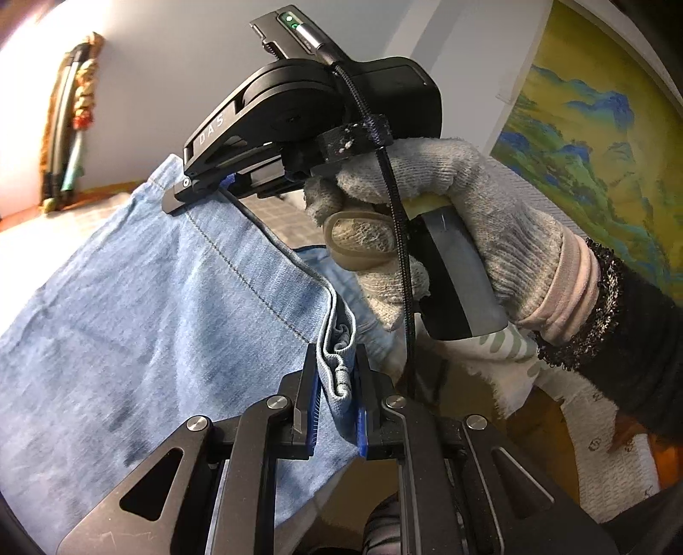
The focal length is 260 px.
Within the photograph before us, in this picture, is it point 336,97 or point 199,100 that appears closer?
point 336,97

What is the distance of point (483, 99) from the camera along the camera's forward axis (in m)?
0.99

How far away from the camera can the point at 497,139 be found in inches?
41.71

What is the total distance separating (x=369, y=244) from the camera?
11.2 cm

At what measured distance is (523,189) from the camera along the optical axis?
109.2 centimetres

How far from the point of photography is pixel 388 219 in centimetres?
11.2

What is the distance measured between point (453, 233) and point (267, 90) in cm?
9.8

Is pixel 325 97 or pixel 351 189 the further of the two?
pixel 351 189

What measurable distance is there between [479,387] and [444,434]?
559mm

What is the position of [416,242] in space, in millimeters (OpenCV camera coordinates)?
(36, -20, 115)

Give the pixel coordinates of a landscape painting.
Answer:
[598, 141]

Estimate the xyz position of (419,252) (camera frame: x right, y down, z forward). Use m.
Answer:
(0.037, -0.015, 0.116)

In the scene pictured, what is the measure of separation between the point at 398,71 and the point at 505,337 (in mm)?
547

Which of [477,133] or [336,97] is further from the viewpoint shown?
[477,133]

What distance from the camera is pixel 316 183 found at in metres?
0.12

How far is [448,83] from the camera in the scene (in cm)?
104.5

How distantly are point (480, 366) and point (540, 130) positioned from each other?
1272mm

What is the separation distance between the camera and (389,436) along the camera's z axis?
6.8 centimetres
